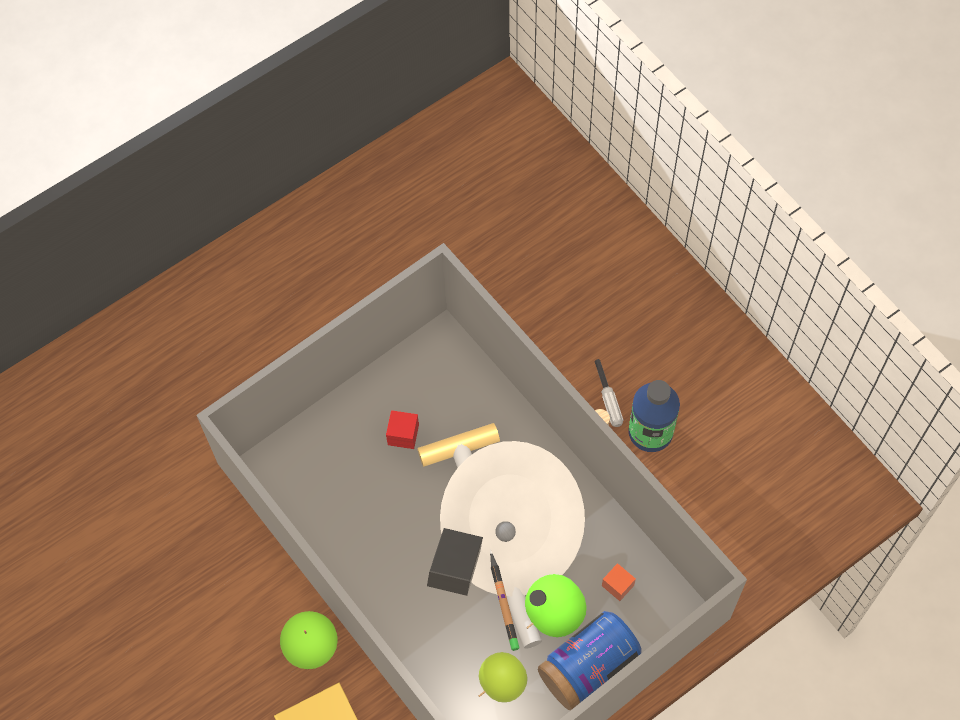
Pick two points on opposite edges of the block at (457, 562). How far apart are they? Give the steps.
Actual size ≈ 5.2 cm
Edge pixels: (434, 556), (475, 567)
Apparent size = √((475 - 434)² + (567 - 556)²) = 42 px
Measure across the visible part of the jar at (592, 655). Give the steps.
Actual size ≈ 12.5 cm
Edge pixels: (550, 690), (628, 627)
Apparent size = √((628 - 550)² + (690 - 627)²) = 100 px
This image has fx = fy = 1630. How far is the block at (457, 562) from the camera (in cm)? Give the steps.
Distance = focal length × actual size / apparent size = 1630 × 5.2 / 42 = 201.8 cm
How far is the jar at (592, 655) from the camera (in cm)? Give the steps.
Distance = focal length × actual size / apparent size = 1630 × 12.5 / 100 = 203.8 cm
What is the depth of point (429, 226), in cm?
239.4
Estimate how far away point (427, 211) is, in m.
2.405
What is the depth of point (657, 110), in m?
2.185
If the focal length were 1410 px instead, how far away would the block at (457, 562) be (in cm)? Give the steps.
Distance = focal length × actual size / apparent size = 1410 × 5.2 / 42 = 174.6 cm
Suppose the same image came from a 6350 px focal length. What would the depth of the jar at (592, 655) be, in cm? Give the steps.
Distance = focal length × actual size / apparent size = 6350 × 12.5 / 100 = 793.8 cm
